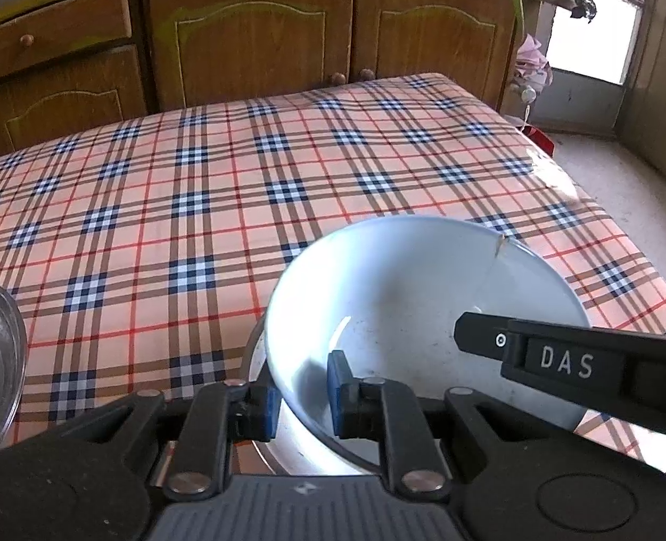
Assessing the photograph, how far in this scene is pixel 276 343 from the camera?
0.447 feet

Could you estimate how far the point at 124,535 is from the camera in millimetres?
43

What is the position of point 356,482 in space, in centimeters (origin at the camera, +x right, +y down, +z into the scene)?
(0.4, 3.6, 6.1)

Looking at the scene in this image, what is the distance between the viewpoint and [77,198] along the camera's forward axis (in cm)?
39.4

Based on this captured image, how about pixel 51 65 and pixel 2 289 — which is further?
pixel 51 65

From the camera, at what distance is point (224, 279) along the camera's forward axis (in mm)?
323

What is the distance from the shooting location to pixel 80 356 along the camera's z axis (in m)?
0.261

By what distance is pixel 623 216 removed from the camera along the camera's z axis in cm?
126.0

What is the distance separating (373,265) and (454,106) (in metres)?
0.530

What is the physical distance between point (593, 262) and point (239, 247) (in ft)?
1.197

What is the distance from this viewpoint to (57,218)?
14.47 inches

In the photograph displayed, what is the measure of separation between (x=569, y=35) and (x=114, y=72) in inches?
74.95

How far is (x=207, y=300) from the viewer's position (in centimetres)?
30.6

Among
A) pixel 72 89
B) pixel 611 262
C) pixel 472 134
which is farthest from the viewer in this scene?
pixel 72 89

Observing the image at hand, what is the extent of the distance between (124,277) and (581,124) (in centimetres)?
223.0

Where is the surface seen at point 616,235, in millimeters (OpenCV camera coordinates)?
(342, -43, 390)

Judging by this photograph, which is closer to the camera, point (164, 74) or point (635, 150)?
point (164, 74)

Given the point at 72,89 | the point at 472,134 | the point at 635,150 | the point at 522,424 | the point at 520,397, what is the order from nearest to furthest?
the point at 522,424
the point at 520,397
the point at 472,134
the point at 72,89
the point at 635,150

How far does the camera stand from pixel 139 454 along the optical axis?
0.224 feet

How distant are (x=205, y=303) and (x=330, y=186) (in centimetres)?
19.6

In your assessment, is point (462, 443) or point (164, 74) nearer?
point (462, 443)

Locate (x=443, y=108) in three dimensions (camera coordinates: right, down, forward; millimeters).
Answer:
(183, -264, 599)

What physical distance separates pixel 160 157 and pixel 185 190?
89 millimetres
